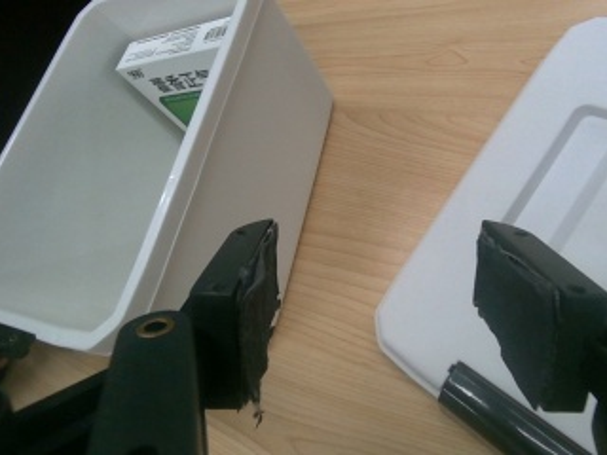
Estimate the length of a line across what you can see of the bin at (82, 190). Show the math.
Actual size ≈ 20.8 cm
Opposite edges: (9, 138), (307, 205)
Size in the image = √((307 - 9)² + (205 - 138)²) = 305 px
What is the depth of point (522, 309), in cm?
8.0
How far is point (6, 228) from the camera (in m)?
0.274
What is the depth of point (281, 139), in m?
0.271
